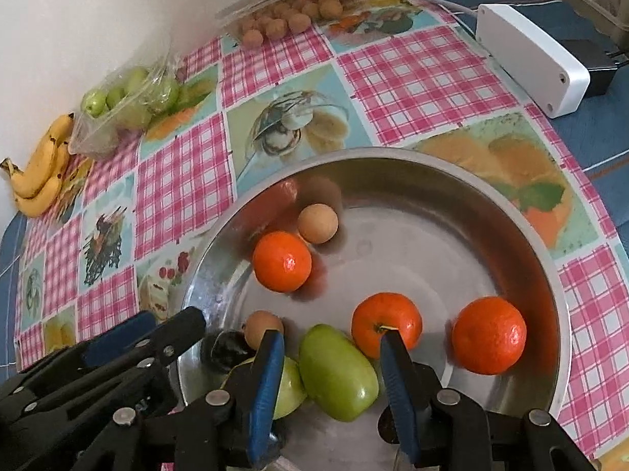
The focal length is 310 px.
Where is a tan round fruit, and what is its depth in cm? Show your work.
Pixel: (261, 321)
Edges: (244, 338), (277, 316)
Apparent size = √((277 − 244)² + (338 − 316)²) = 40 px
Real size ≈ 2.4 cm
Depth = focal length × real size / apparent size = 310 × 2.4 / 40 = 18.6 cm
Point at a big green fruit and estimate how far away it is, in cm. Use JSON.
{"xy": [337, 376], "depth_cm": 14.7}
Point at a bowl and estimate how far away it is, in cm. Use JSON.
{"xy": [426, 231], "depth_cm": 18.5}
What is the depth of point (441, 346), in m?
0.167
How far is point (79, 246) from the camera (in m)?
0.307
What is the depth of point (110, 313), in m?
0.255
